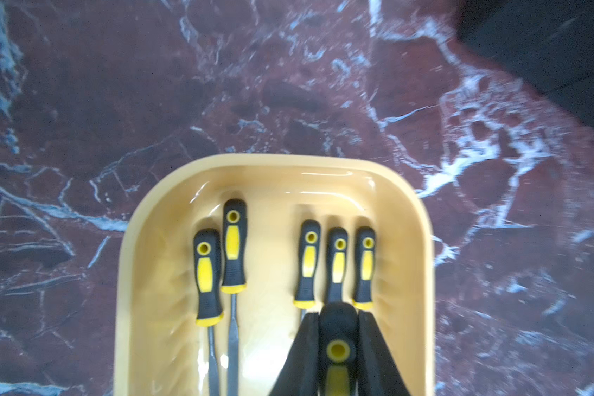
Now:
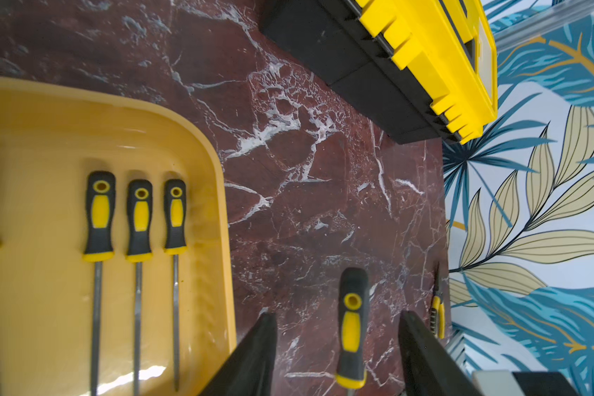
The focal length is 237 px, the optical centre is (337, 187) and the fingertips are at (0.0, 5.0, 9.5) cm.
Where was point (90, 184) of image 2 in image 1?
[303, 234]
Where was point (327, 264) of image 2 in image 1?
[522, 343]
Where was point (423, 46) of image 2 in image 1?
out of view
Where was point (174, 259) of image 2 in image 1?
[362, 313]
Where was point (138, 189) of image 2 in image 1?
[337, 240]
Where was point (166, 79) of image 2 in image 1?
[363, 117]
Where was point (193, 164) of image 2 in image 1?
[387, 212]
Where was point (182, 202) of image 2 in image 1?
[373, 253]
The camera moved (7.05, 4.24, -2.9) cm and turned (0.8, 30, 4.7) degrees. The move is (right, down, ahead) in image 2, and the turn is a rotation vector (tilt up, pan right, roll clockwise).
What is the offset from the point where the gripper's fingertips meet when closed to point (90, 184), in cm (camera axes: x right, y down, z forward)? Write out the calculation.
Same point in image 1: (303, 234)
Lens distortion: small
Without the rotation = (303, 234) rotated by (-0.8, -30, -4.7) degrees = (156, 259)
Shift in y = 259 - 184 = 75 px
Pixels from centre = 259 - 187 = 72 px
Depth = (focal length × move down - pixels from centre × move ahead) / shift = (237 × 4.24 - 72 × (-2.9)) / 75 = (1004.88 - (-208.8)) / 75 = 1213.68 / 75 = 16.2 cm
Right of the camera = (x - centre x) × depth / focal length = (90 - 337) × 16.2 / 237 = -16.9 cm
Down from the camera = (y - centre y) × depth / focal length = (184 - 187) × 16.2 / 237 = -0.2 cm
Offset = (right, down, depth) - fingertips = (-16.9, -0.2, 16.2) - (0.0, 5.0, 9.5) = (-16.9, -5.2, 6.7) cm
Between the fingers? no
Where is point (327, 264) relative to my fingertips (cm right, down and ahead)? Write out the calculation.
Same point in image 1: (522, 343)
Lens distortion: small
Without the rotation = (522, 343) rotated by (-0.8, -30, -4.7) degrees = (380, 306)
Shift in x = 380 - 327 = 53 px
Pixels from centre = 380 - 337 = 43 px
Depth = (focal length × move right - pixels from centre × move ahead) / shift = (237 × 7.05 - 43 × (-2.9)) / 53 = (1670.85 - (-124.7)) / 53 = 1795.55 / 53 = 33.9 cm
Right of the camera ≈ -1.3 cm
Down from the camera ≈ 10.4 cm
Offset = (right, down, depth) - fingertips = (-1.3, 10.4, 33.9) - (0.0, 5.0, 9.5) = (-1.3, 5.4, 24.4) cm
Between the fingers? no
